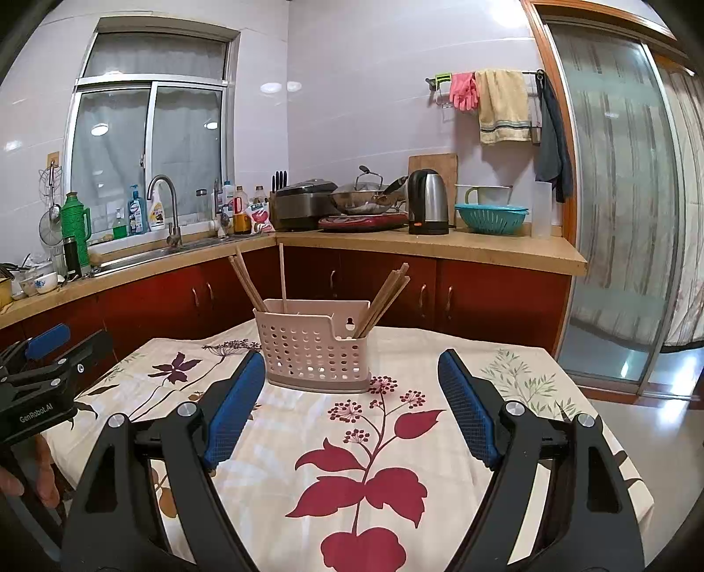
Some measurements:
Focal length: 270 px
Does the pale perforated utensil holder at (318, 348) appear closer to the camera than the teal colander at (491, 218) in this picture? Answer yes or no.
yes
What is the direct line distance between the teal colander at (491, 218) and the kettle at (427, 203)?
24.3 centimetres
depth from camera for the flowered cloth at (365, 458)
29.9 centimetres
